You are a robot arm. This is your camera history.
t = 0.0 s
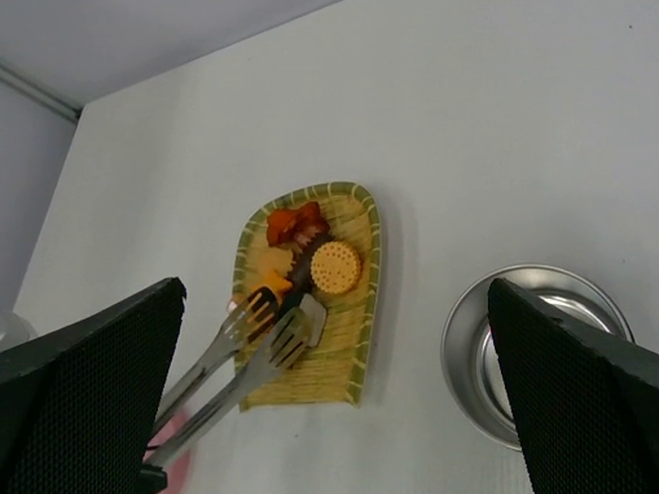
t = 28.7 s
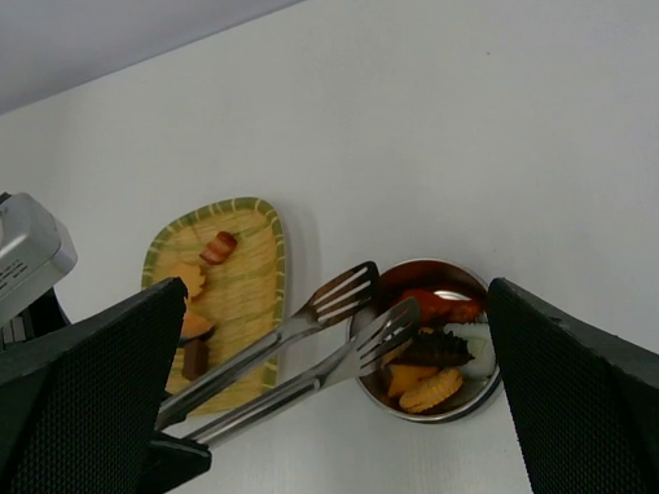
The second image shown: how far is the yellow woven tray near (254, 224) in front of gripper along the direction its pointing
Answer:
24.6 cm
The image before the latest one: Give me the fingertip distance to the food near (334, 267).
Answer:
31.5 cm
